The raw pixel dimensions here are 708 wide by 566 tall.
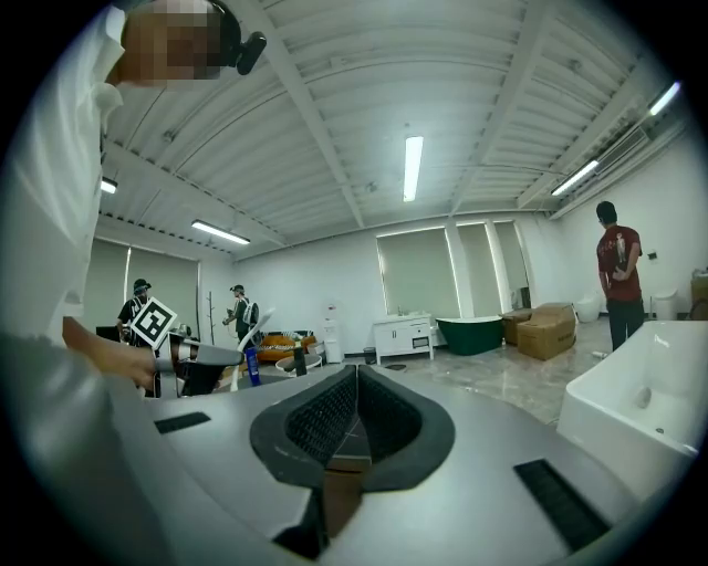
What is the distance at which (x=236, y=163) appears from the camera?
1502 mm

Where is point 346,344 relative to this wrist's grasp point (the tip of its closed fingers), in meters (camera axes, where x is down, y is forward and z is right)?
(1.251, 3.358, -0.240)

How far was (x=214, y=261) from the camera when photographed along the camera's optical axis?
11.880 ft

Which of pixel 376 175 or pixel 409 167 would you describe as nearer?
pixel 409 167

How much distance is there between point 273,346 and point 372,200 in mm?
3635

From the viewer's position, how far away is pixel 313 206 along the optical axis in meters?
2.77

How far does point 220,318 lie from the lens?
11.898 ft

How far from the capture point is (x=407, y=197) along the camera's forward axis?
7.488ft

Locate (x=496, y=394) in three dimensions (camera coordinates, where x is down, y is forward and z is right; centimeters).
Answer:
(115.3, 125.3, 143.5)

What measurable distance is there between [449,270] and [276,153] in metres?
3.64

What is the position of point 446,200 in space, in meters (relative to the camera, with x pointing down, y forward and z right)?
(-1.694, 2.980, 1.791)

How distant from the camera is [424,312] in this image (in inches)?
129.90

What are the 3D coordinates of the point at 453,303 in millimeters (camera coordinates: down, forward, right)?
(418, 3243, 1991)

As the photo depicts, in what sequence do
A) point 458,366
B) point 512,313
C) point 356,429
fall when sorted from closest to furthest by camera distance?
1. point 356,429
2. point 458,366
3. point 512,313

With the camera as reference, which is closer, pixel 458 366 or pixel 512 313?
pixel 458 366

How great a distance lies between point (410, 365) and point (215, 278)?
501.4 cm

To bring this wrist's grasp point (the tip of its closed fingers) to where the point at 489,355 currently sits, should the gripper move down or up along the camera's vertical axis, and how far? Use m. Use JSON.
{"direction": "down", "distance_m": 1.126}

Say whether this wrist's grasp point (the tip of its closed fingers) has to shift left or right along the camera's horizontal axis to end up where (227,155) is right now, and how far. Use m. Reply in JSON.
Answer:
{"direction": "left", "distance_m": 1.506}

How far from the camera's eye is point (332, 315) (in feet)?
10.97

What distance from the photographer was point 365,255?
11.931 feet

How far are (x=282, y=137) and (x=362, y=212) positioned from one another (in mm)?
2071

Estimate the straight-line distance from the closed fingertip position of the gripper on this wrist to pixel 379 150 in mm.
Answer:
2390

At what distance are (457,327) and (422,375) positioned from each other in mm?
1006

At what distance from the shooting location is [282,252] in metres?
3.99

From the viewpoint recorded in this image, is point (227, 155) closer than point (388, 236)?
Yes

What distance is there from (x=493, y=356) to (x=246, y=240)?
4.84 metres

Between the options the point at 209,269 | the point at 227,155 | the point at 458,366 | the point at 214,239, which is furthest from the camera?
the point at 209,269
